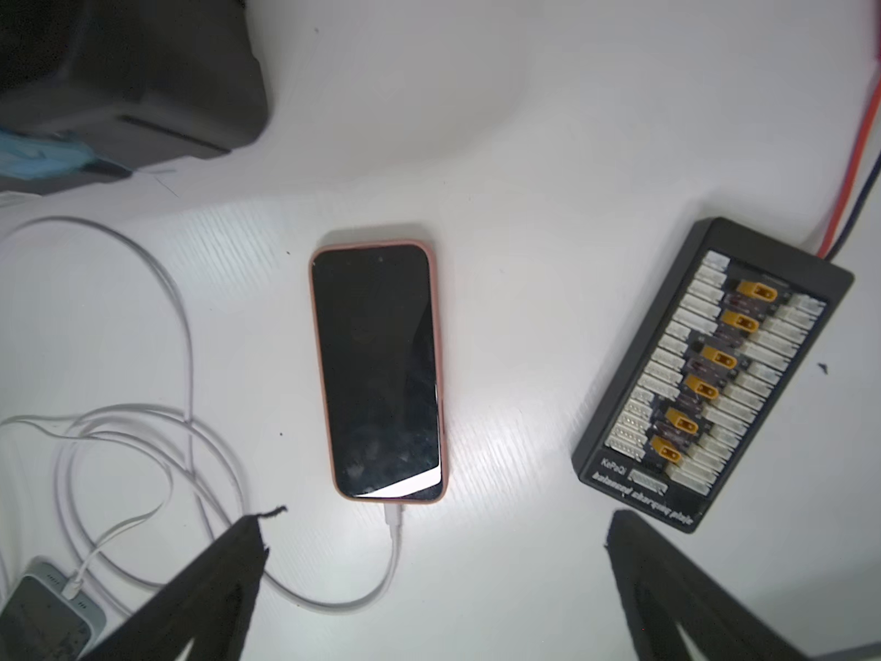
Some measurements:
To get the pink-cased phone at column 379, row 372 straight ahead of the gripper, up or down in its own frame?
down
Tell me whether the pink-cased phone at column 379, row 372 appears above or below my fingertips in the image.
above
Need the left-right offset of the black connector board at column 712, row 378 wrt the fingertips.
right 14 cm
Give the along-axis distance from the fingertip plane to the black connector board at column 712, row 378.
9 cm
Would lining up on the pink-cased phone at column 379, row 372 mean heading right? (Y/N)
N
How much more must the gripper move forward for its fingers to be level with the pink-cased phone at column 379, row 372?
12 cm
